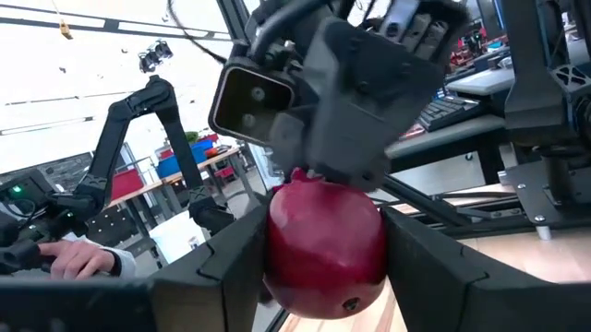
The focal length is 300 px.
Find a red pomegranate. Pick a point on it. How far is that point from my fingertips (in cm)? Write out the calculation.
Where the fingertips would meet: pixel (324, 218), depth ≈ 10.9 cm
Red pomegranate: pixel (325, 268), depth ≈ 8.4 cm
Ahead = object depth − fingertip depth = 8.4 − 10.9 = -2.5 cm
Right of the fingertips ≈ -0.2 cm
Down from the fingertips ≈ 1.0 cm
Total distance = √(ahead² + right² + down²) = √((-2.5)² + (-0.2)² + 1.0²) = 2.7 cm
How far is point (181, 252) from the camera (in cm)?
260.6
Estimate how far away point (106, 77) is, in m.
4.240
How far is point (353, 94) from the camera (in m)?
0.116
